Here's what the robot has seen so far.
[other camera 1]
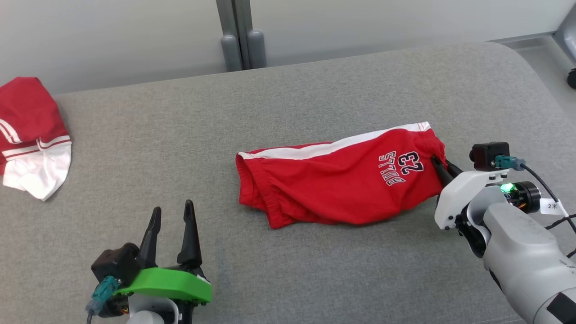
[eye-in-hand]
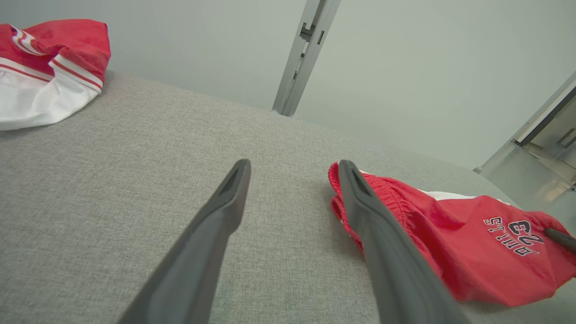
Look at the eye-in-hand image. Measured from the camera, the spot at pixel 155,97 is 30.9 centimeters away.
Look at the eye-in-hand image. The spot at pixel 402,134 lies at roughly 84.3 centimeters from the camera.
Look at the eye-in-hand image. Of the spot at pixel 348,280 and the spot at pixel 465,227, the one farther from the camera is the spot at pixel 465,227.
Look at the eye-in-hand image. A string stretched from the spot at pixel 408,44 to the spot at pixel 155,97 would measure 68.7 centimeters.
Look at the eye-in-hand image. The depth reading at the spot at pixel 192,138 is 25.8 centimeters.
